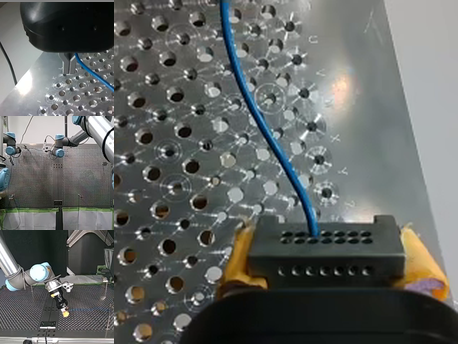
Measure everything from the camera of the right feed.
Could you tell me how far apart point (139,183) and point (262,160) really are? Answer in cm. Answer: 7 cm
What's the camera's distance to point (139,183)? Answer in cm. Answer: It's about 23 cm away.
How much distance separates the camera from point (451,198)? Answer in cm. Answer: It's 27 cm away.
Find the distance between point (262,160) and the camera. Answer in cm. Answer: 25 cm or so.
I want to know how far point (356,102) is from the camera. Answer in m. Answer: Looks like 0.26 m.
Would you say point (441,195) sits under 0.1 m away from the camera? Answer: No.
